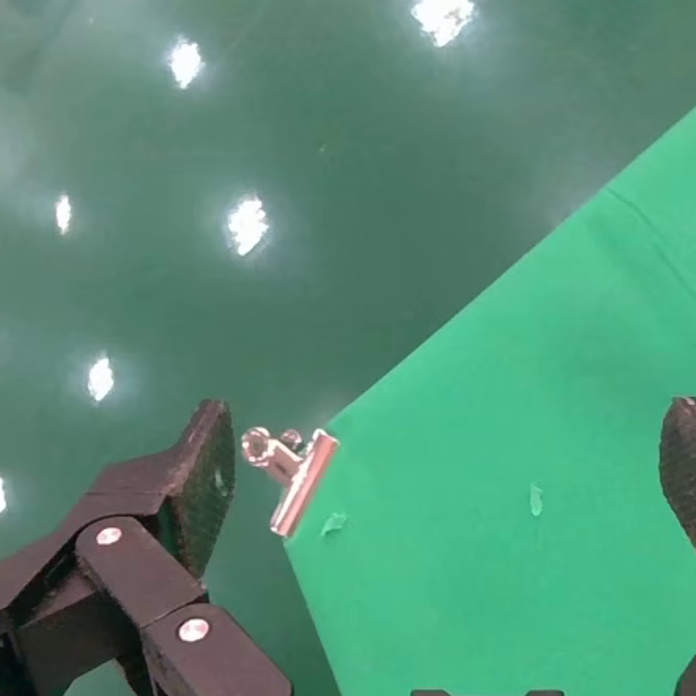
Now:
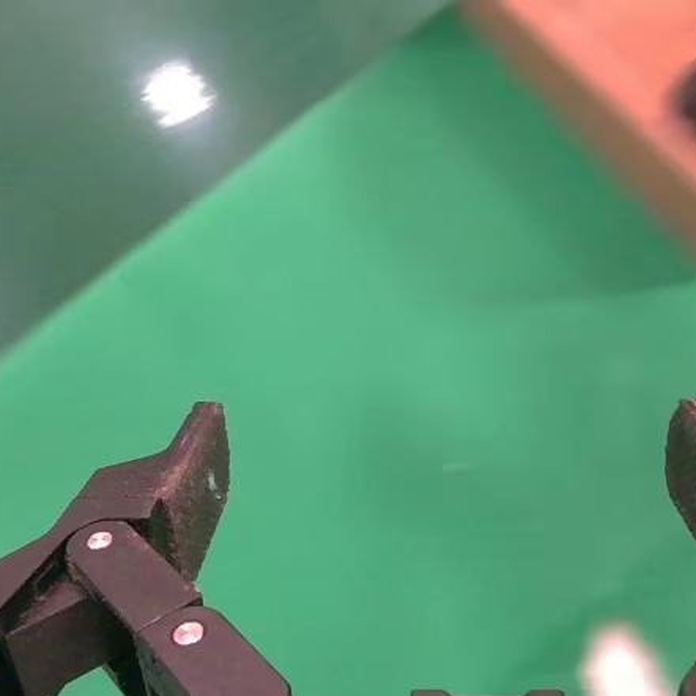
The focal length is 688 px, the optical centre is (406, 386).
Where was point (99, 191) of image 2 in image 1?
[527, 166]
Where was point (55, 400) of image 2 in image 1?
[506, 368]
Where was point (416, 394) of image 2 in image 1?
out of view
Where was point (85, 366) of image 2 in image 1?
[531, 335]
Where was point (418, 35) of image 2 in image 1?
out of view
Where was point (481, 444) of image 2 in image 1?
out of view
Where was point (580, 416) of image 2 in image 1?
out of view
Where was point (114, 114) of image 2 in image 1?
[533, 86]
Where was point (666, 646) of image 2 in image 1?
out of view
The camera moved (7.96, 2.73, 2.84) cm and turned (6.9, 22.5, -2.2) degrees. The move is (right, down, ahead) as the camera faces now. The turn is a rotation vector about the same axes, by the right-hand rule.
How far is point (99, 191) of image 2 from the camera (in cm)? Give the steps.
In image 1: (527, 166)
Lens distortion: small
Corrected for the turn = (527, 166) rotated by (-6.9, -22.5, 2.2) degrees = (260, 254)
Disparity in x = 260 - 99 = 161 px
Pixels from centre = 260 - 406 = -146 px
Depth = (focal length · move right - pixels from centre · move ahead) / disparity = (688 · 7.96 - (-146) · 2.84) / 161 = (5476.48 - (-414.64)) / 161 = 5891.12 / 161 = 36.6 cm
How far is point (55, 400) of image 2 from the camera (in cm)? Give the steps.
In image 1: (506, 368)
Lens distortion: small
Corrected for the turn = (506, 368) rotated by (-6.9, -22.5, 2.2) degrees = (230, 451)
Disparity in x = 230 - 55 = 175 px
Pixels from centre = 230 - 406 = -176 px
Depth = (focal length · move right - pixels from centre · move ahead) / disparity = (688 · 7.96 - (-176) · 2.84) / 175 = (5476.48 - (-499.84)) / 175 = 5976.32 / 175 = 34.2 cm
